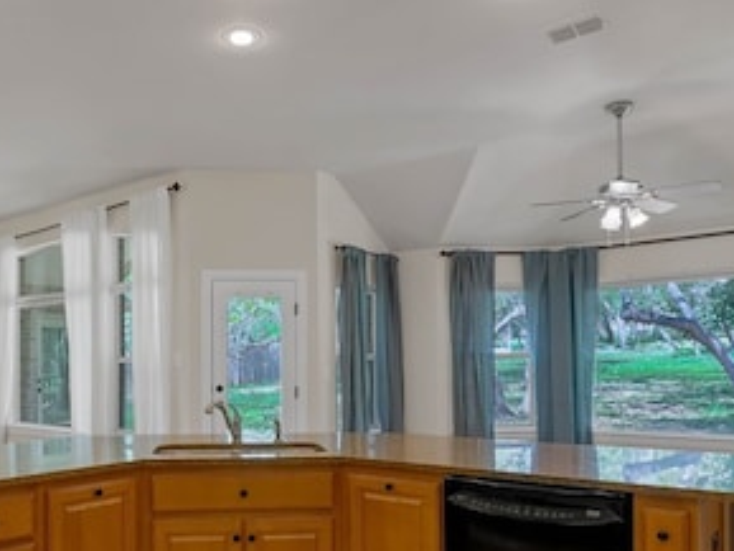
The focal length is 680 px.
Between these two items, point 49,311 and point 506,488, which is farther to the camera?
point 49,311

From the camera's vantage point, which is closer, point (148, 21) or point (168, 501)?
point (168, 501)

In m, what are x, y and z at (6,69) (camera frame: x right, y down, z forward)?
(-1.86, -1.05, 3.41)

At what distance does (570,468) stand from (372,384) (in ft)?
11.5

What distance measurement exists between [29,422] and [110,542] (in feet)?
15.5

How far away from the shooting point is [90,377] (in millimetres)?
5520

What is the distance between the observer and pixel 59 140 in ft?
14.7

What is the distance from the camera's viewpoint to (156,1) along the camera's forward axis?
2.93 meters

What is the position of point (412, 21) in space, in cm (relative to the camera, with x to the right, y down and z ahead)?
(16, -109, 328)

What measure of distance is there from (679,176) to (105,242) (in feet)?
15.0

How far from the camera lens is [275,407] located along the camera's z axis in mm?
5151

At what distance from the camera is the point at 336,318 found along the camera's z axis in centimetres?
550

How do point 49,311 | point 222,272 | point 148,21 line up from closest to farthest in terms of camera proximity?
1. point 148,21
2. point 222,272
3. point 49,311

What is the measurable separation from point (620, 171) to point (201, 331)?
3.14m

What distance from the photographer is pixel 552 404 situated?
6.58 metres

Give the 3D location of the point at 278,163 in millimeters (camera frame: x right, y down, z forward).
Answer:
(-706, -805, 5205)

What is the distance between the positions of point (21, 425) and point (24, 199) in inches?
90.5

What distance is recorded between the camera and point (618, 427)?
263 inches

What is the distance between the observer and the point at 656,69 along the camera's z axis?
404 cm

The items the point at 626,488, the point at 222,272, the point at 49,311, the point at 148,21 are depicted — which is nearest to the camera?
the point at 626,488

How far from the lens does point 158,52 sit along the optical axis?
3.37m

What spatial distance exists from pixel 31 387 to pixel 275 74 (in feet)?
15.0

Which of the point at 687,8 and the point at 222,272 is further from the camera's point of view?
the point at 222,272
